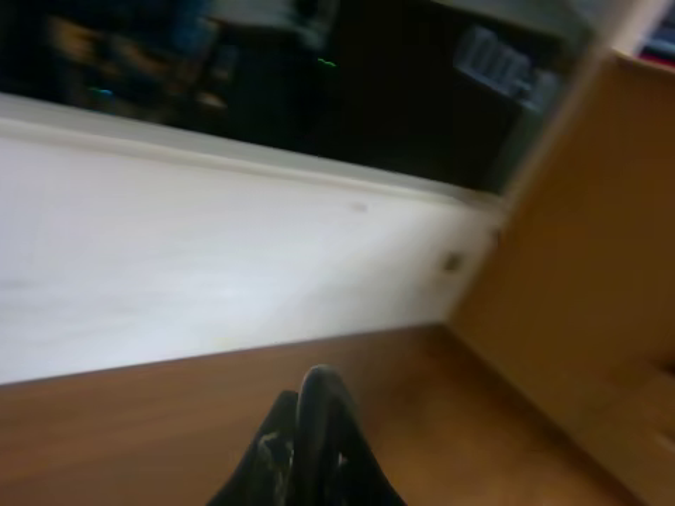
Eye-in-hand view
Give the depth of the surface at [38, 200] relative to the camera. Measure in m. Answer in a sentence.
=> The surface at [38, 200] has a depth from the camera of 0.503 metres.
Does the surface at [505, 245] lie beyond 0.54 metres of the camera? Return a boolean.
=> True
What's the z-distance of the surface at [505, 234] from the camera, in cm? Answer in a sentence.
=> In camera coordinates, the surface at [505, 234] has a depth of 126.4 centimetres.
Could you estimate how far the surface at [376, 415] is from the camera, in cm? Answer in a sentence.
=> The z-distance from the camera to the surface at [376, 415] is 88.6 centimetres.
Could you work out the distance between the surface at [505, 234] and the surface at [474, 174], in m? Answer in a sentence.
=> A straight line from the surface at [505, 234] to the surface at [474, 174] would be 0.226 metres long.
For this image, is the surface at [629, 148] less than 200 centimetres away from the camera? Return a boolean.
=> True
